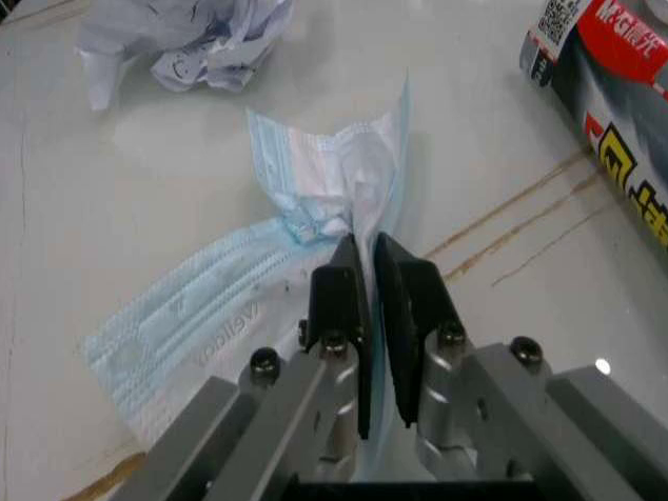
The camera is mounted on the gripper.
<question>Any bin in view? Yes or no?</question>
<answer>no</answer>
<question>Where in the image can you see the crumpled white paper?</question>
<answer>(188,42)</answer>
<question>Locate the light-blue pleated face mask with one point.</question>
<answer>(266,283)</answer>
